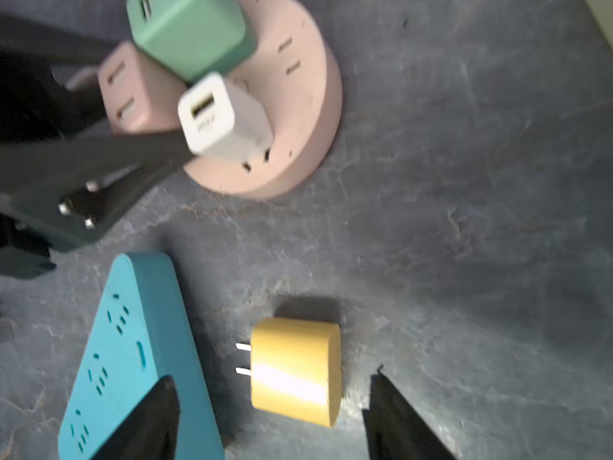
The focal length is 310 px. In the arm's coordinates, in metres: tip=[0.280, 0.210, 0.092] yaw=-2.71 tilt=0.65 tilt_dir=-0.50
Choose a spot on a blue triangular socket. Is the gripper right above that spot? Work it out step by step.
Blue triangular socket: at (130, 343)
Where the gripper would land: (318, 342)
Gap right in the picture ~ -0.111 m
Gap up in the picture ~ -0.014 m
Picture right, in the arm's axes = (cos(yaw), sin(yaw)) = (cos(-2.71), sin(-2.71)) = (-0.908, -0.418)
Picture up, in the arm's axes = (-sin(yaw), cos(yaw)) = (0.418, -0.908)
Move = gap right * picture right + gap up * picture up = -0.111 * (-0.908, -0.418) + (-0.014) * (0.418, -0.908) = (0.095, 0.059) m
Target = tip + move = (0.280, 0.210) + (0.095, 0.059) = (0.375, 0.269) m
Distance to move = sqrt(0.095**2 + 0.059**2) = 0.112 m
Lined up (within 0.02 m)? 0.112 >= 0.02, so no
